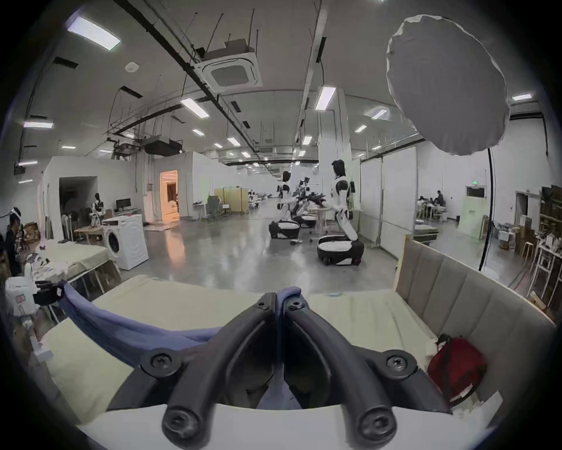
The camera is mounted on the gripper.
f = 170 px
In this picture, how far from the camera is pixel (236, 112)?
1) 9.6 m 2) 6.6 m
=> 2
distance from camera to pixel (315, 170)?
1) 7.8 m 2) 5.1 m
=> 1
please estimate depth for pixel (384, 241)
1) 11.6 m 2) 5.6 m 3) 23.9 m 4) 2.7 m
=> 4
